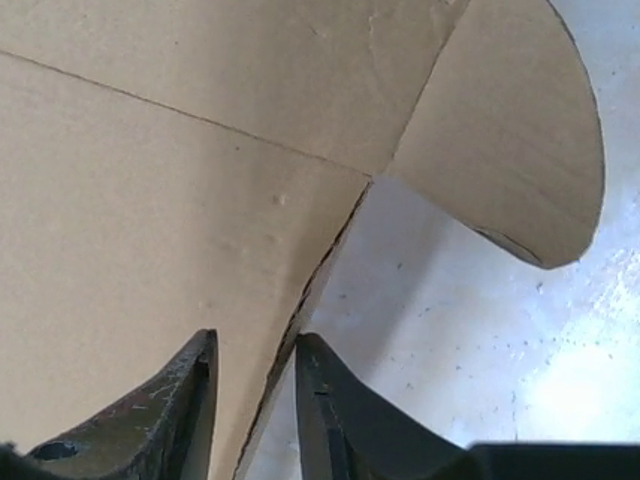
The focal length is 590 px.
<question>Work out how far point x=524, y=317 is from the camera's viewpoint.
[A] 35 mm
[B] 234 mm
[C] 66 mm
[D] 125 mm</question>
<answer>[B] 234 mm</answer>
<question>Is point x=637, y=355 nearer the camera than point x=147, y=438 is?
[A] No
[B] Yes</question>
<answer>[A] No</answer>
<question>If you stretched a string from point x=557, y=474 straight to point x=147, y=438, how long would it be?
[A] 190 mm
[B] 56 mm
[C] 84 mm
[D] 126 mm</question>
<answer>[B] 56 mm</answer>
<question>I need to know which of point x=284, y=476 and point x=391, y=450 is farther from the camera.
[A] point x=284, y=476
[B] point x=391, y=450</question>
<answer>[A] point x=284, y=476</answer>
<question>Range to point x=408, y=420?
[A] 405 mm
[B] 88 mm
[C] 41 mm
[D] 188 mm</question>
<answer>[B] 88 mm</answer>
